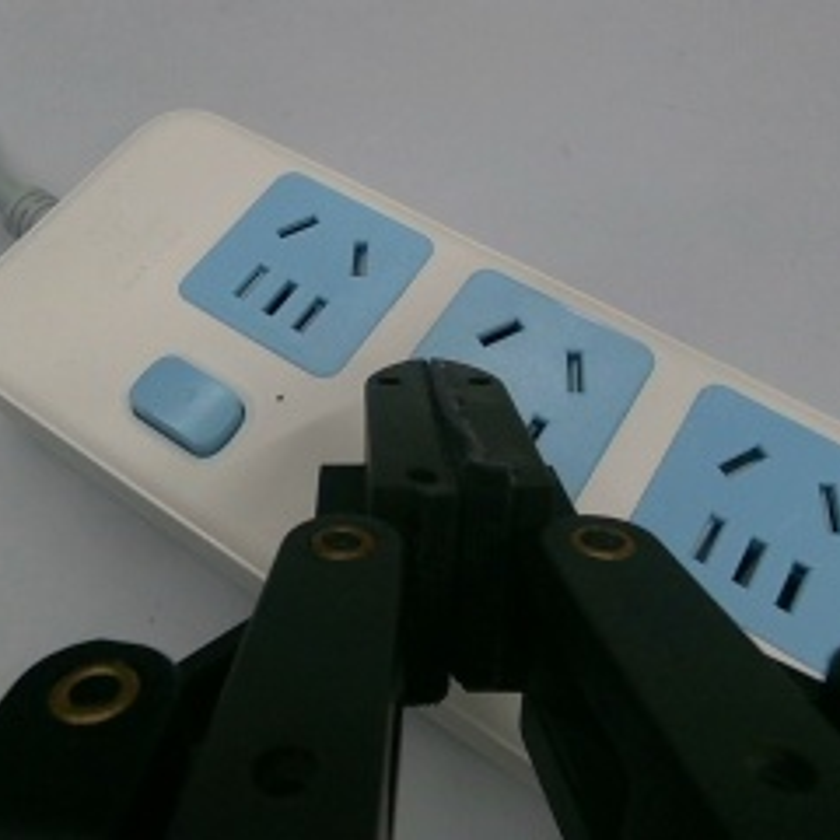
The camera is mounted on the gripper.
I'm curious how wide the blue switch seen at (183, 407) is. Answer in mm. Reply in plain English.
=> Probably around 11 mm.
